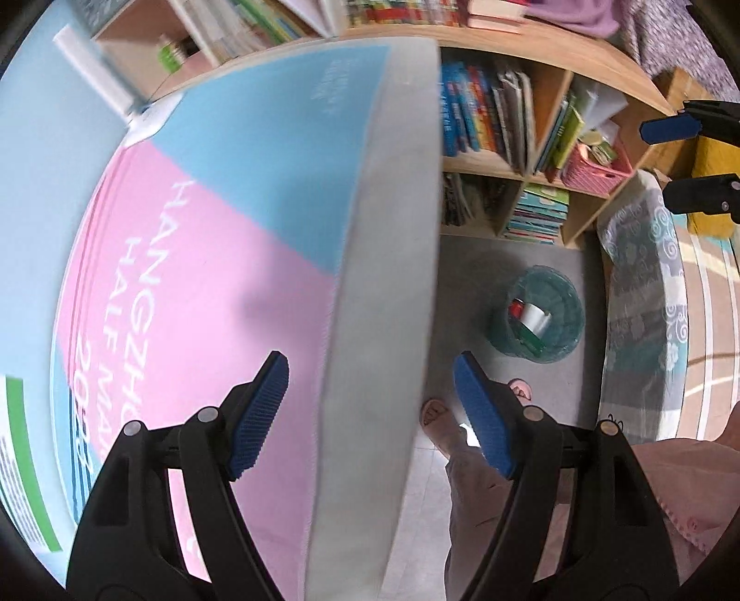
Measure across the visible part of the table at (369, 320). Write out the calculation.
Actual span ≈ 6.9 cm
Edge pixels: (333, 315), (431, 329)
Span in the image = √((431 − 333)² + (329 − 315)²) = 99 px
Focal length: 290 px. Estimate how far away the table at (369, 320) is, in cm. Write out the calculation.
Distance from the camera = focal length × actual span ÷ span in the image = 290 × 6.9 ÷ 99 = 20.2 cm
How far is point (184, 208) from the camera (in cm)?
26.1
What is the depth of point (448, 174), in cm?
73.9
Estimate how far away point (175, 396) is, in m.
0.202
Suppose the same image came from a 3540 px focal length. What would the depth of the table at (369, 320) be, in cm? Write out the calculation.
Distance from the camera = focal length × actual span ÷ span in the image = 3540 × 6.9 ÷ 99 = 246.7 cm
